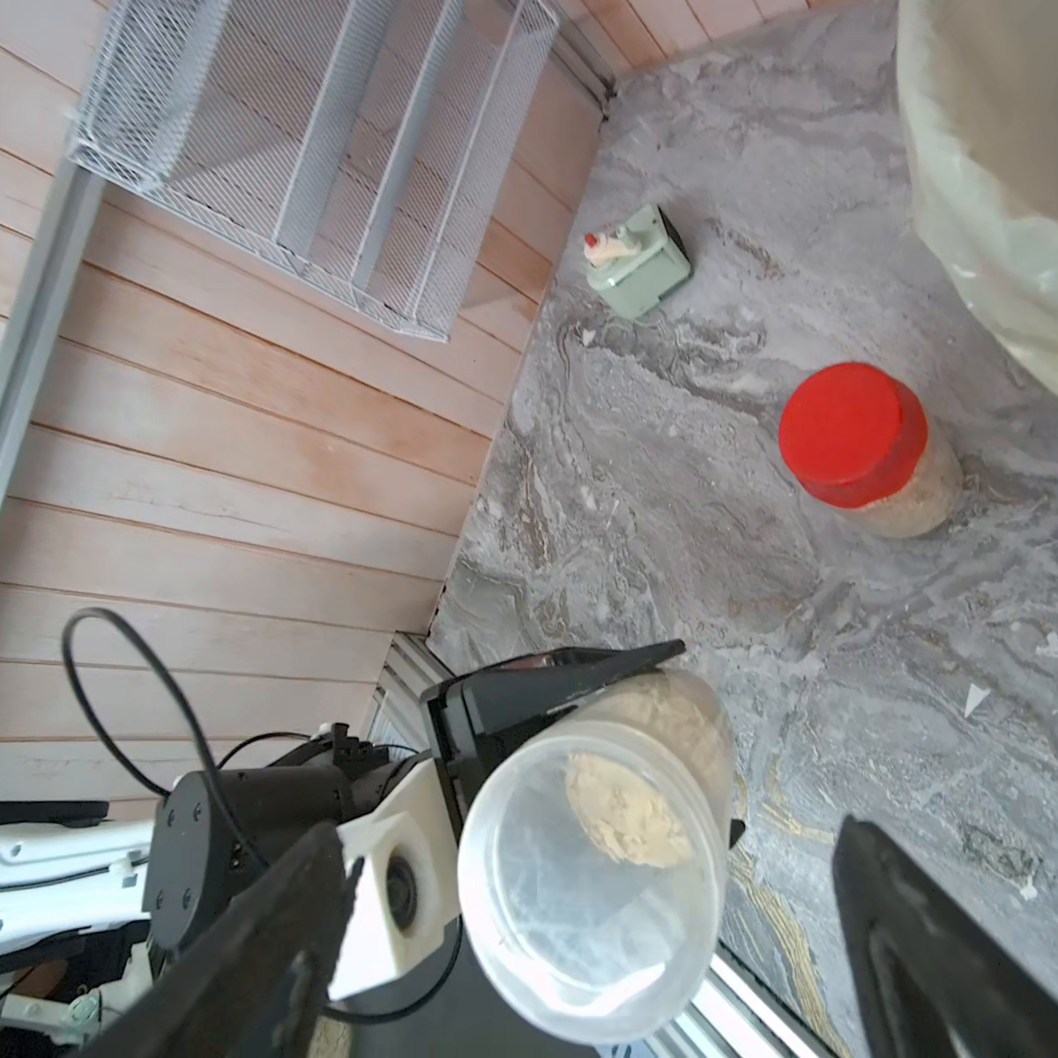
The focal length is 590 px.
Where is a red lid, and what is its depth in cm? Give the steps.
Location: (853, 428)
Edge pixels: (790, 397), (912, 474)
Size in the image = √((912 − 790)² + (474 − 397)²) = 144 px
Actual size ≈ 7.2 cm
Depth = focal length × actual size / size in the image = 590 × 7.2 / 144 = 29.5 cm
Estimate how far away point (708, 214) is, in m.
0.578
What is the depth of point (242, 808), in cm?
23.4
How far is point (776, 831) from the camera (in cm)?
41.7
